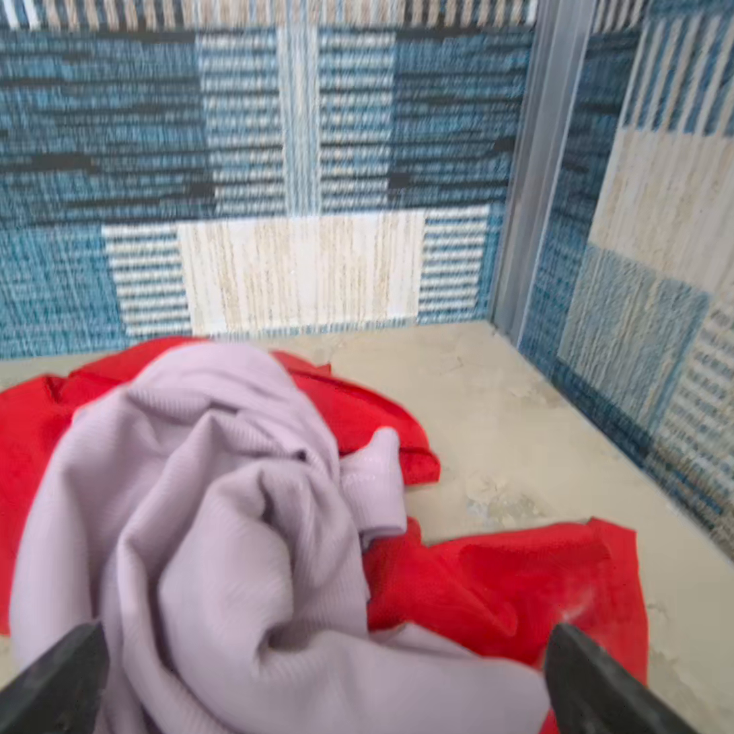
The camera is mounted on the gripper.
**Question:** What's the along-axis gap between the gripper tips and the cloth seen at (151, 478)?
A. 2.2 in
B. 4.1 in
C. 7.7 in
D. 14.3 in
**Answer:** A

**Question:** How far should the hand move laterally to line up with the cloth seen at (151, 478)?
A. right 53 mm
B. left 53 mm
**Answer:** B

